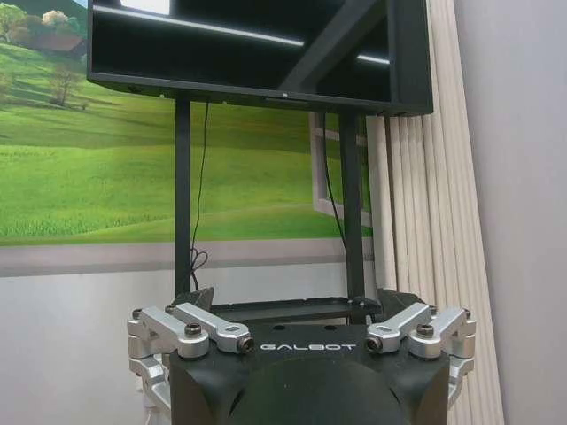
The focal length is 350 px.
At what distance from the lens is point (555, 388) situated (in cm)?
97.3

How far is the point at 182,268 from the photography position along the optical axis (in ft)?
3.029

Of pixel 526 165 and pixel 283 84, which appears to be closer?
pixel 283 84

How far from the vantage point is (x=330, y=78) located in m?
0.975

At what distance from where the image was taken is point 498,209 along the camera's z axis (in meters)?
1.126

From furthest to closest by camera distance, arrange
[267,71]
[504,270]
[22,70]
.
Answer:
[504,270]
[22,70]
[267,71]

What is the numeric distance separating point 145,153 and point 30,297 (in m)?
0.518

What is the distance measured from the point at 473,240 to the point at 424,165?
29.9 centimetres

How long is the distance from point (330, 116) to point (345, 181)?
10.57 inches

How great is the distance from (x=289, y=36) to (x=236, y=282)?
0.738 meters

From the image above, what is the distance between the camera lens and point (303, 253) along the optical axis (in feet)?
3.788

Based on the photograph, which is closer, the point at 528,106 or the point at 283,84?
the point at 283,84

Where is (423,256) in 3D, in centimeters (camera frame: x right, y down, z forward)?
(46.5, 13.0, 110.2)

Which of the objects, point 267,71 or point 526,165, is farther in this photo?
point 526,165

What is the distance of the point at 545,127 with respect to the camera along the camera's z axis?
98.1cm

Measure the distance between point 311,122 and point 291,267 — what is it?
506mm

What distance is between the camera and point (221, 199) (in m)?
1.107

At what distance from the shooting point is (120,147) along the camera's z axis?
1.051 meters

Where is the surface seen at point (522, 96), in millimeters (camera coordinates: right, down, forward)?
(743, -363, 1042)

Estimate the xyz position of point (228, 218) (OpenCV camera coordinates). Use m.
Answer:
(-0.160, 0.008, 1.107)

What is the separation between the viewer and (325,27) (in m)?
0.983

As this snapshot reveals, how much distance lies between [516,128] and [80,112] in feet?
4.375

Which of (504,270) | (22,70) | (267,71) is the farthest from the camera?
(504,270)
